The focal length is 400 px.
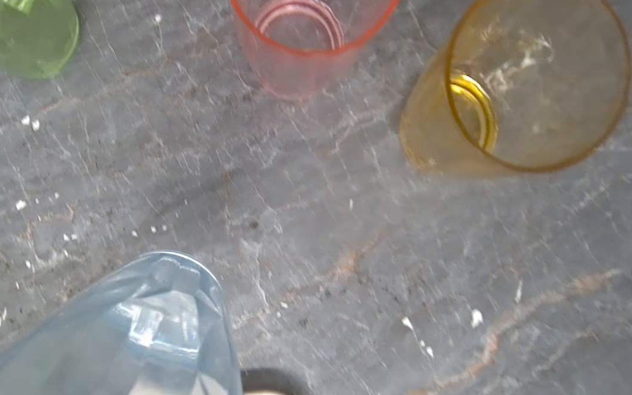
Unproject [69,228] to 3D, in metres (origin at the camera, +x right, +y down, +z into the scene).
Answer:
(-0.169, 0.019, 0.251)

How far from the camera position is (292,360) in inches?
10.43

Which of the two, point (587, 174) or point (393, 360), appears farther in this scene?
point (587, 174)

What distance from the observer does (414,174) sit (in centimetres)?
29.2

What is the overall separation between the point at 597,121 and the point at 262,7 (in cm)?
19.9

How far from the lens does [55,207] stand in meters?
0.251

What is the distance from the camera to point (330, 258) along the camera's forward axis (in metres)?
0.277

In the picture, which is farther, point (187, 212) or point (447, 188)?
point (447, 188)

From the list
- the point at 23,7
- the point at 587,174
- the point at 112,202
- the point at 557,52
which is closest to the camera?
the point at 23,7

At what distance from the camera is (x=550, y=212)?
0.995ft

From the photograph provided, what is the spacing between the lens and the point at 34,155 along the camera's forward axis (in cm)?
25.3

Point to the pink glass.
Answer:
(308, 2)

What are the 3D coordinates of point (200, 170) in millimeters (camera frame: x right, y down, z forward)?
(-81, -16, 269)

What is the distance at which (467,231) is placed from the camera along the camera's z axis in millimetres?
293

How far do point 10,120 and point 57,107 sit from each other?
33 millimetres

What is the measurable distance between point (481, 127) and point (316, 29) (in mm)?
127

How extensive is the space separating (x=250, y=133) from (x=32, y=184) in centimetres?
15.2

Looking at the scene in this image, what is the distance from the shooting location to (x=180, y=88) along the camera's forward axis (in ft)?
0.896
